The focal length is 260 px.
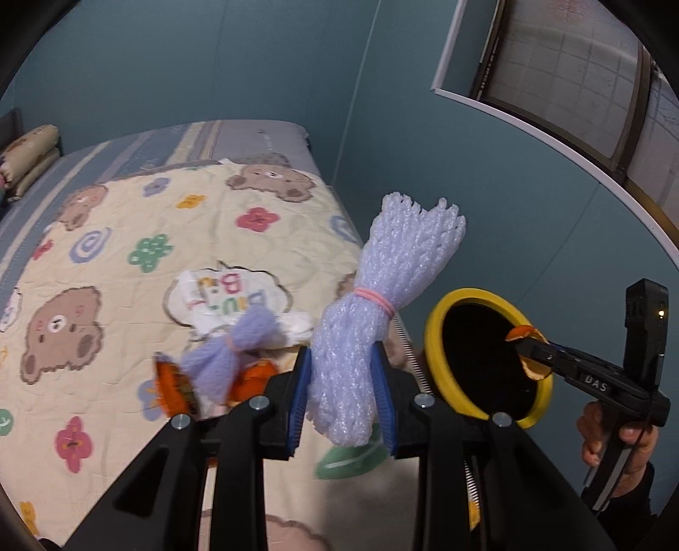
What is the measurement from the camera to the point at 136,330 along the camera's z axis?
295 mm

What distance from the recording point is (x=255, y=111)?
124.3 centimetres

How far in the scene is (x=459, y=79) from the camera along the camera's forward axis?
65.4 centimetres

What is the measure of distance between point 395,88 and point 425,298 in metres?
0.945

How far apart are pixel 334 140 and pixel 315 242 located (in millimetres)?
1380

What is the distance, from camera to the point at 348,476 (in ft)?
0.745

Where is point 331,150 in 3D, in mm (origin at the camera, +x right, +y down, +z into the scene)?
(-53, -930, 1583)

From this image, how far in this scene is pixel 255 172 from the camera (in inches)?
23.80

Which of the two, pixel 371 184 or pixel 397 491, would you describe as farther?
pixel 371 184

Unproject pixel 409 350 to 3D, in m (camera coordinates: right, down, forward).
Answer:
(0.105, 0.093, 0.372)

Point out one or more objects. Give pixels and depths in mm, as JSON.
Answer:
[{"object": "cream quilt", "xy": [148, 263], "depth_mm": 372}]

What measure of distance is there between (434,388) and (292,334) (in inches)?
8.10

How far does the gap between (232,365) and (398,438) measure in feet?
0.798

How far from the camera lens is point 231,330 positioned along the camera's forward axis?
0.273 m

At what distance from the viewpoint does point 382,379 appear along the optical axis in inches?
3.62

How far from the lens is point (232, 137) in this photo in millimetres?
961

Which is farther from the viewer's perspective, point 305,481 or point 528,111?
point 528,111
